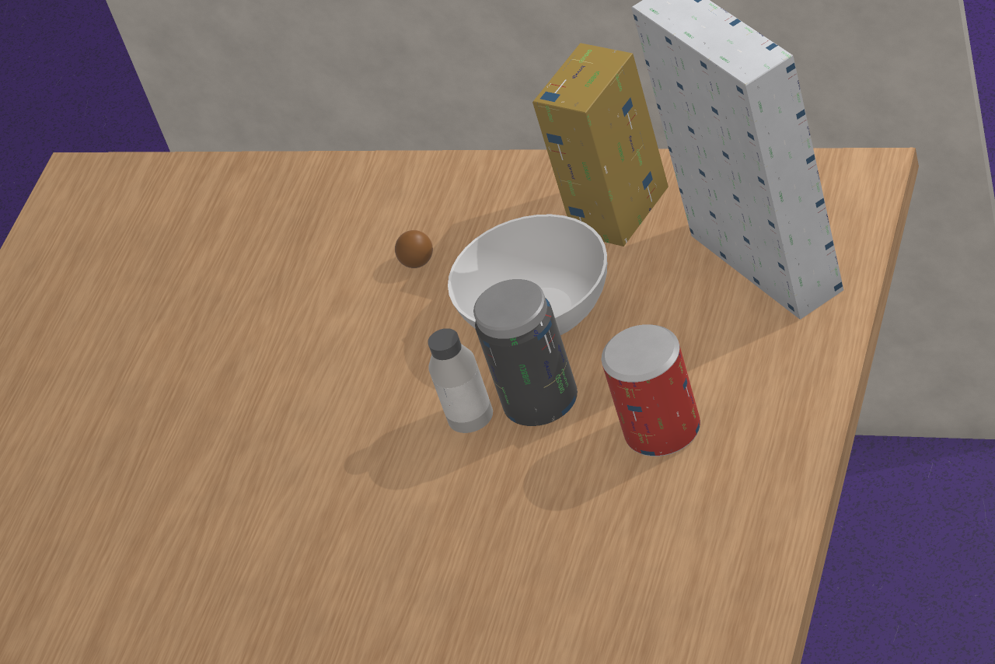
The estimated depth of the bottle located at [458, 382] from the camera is 2.6m.
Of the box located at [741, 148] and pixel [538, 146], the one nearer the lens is the box located at [741, 148].
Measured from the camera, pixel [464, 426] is 2.7m away.
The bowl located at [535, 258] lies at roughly 2.8m from the camera.
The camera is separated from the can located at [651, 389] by 2.5m.
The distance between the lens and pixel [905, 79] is 3.1m.
